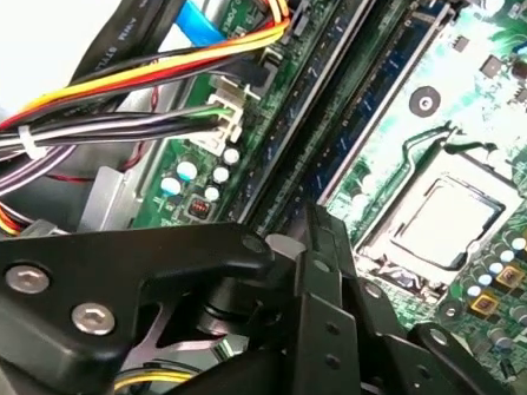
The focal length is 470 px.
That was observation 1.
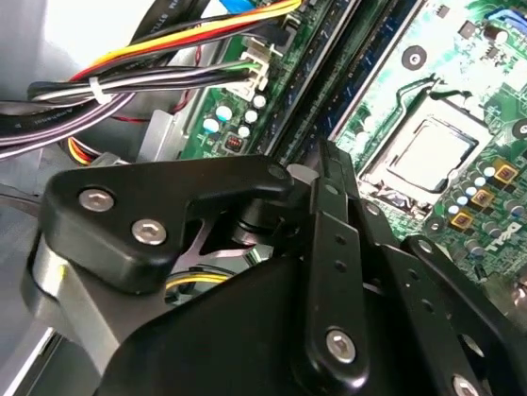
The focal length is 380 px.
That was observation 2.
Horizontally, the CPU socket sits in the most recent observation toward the right.
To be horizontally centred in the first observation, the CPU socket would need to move left.
